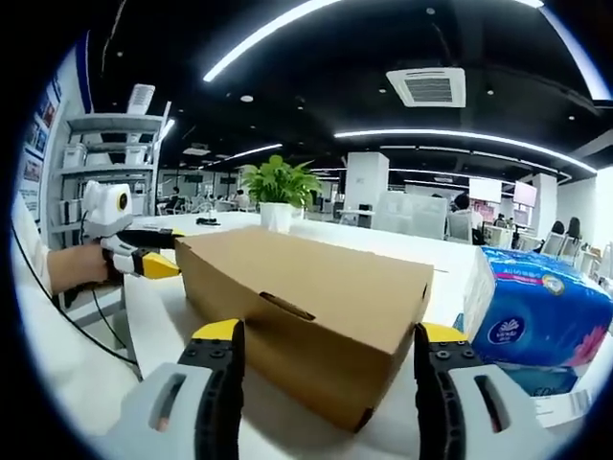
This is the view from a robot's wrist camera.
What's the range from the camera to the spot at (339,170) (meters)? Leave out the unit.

5.527

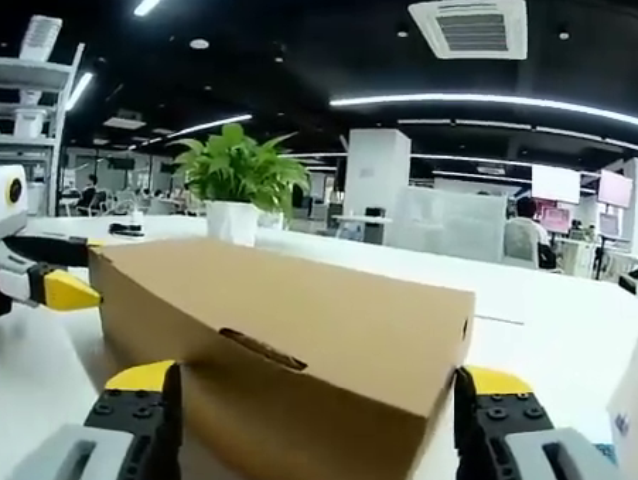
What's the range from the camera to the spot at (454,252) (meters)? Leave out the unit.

1.028

